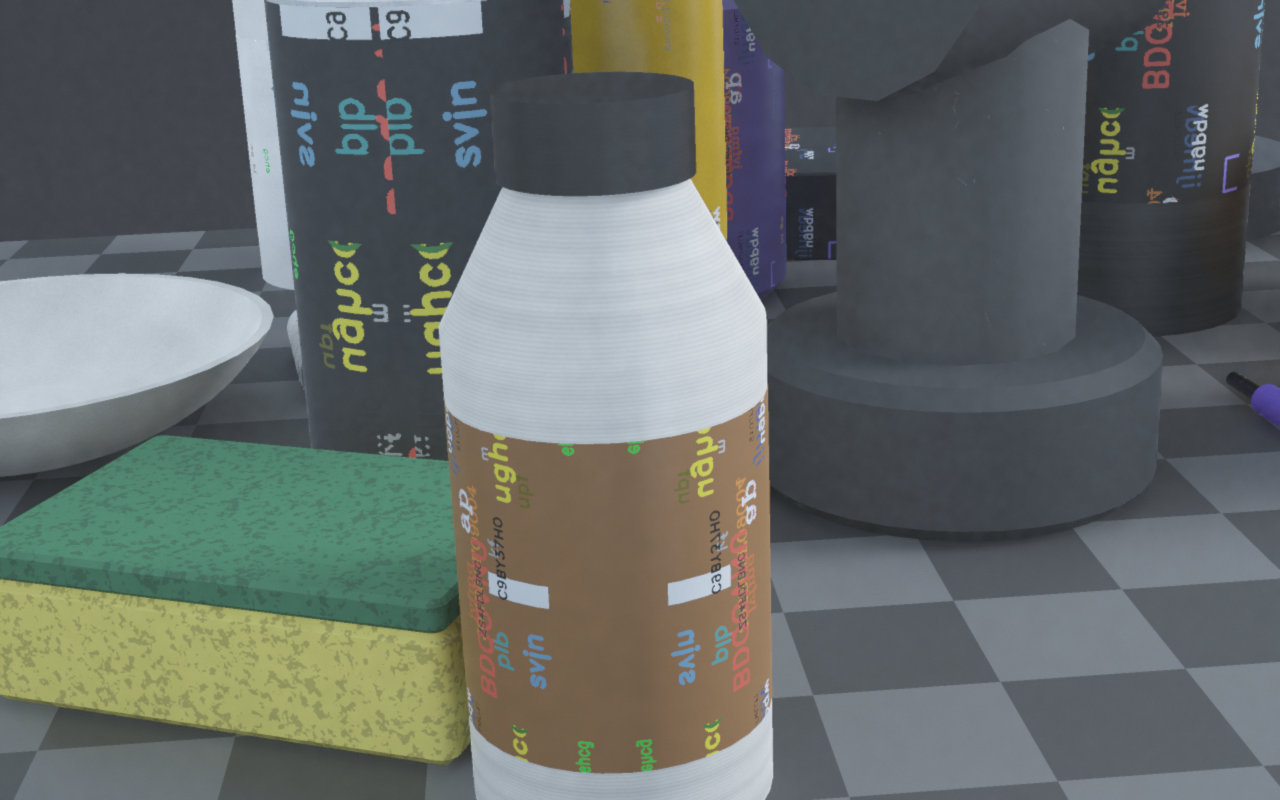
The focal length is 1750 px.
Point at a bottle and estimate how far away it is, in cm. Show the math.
Location: (609, 460)
Edges: (447, 440), (768, 433)
Span in pixels = √((768 - 447)² + (440 - 433)²) = 321 px
Physical span ≈ 4.8 cm
Depth = focal length · physical span / span in pixels = 1750 · 4.8 / 321 = 26.2 cm
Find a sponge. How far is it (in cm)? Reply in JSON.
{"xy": [245, 597], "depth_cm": 29.7}
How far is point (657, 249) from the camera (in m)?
0.25
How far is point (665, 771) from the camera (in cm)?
26.5
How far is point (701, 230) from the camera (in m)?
0.26
